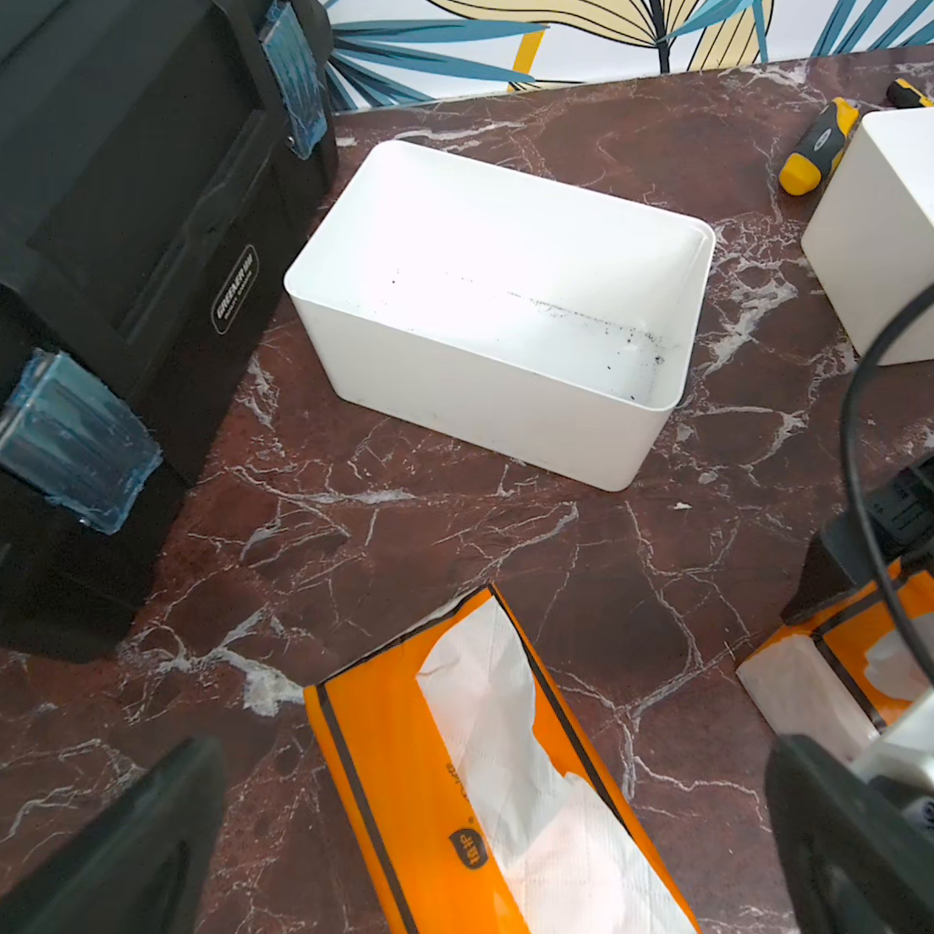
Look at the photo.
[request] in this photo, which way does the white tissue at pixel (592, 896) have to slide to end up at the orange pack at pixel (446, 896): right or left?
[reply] left
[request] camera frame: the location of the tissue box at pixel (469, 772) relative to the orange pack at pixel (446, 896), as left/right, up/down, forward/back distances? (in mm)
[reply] 7 to the right, 31 up, 15 forward
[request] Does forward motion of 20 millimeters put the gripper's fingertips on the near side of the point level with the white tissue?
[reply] yes
